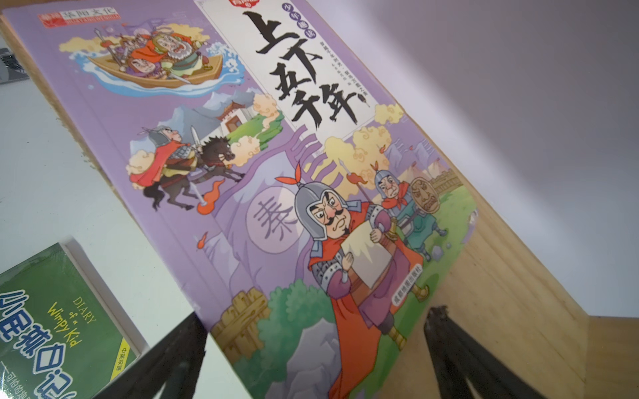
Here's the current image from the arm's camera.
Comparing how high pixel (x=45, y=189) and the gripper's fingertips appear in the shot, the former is higher.
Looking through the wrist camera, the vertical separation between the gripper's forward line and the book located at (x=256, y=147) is 5 centimeters up.
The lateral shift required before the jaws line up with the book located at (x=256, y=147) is 3 centimeters left.
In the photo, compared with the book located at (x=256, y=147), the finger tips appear lower.
